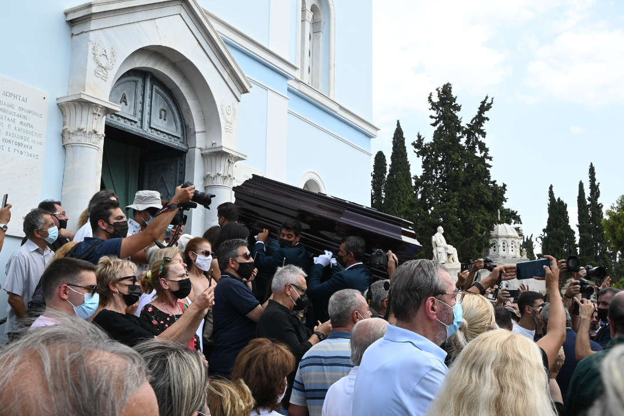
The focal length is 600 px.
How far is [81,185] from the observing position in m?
7.97

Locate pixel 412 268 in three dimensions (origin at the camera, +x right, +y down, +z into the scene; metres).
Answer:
(0.53, 0.32, 3.15)

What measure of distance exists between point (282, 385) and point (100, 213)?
283cm

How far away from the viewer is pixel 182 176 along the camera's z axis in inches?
404

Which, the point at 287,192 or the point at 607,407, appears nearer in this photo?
the point at 607,407

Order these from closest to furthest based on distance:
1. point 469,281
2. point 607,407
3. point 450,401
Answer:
point 607,407 < point 450,401 < point 469,281

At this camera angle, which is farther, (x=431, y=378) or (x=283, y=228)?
(x=283, y=228)

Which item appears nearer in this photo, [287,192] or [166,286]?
[166,286]

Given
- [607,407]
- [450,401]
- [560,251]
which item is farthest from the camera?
[560,251]

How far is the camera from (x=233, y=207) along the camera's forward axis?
279 inches

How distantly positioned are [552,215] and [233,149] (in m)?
38.9

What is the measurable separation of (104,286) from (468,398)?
2.66m

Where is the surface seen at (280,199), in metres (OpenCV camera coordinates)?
(-0.46, -0.12, 8.90)

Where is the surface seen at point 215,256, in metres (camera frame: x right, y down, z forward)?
(-0.98, 0.50, 6.09)

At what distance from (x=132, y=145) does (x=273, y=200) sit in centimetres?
331

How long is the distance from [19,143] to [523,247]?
48774 millimetres

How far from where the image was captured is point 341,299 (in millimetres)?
4233

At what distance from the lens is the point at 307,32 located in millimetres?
15148

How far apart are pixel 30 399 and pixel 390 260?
5.21m

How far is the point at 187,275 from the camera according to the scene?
431 cm

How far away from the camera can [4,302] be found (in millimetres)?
6960

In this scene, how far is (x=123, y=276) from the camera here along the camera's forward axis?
3992 mm

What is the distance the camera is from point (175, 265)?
4.22 metres
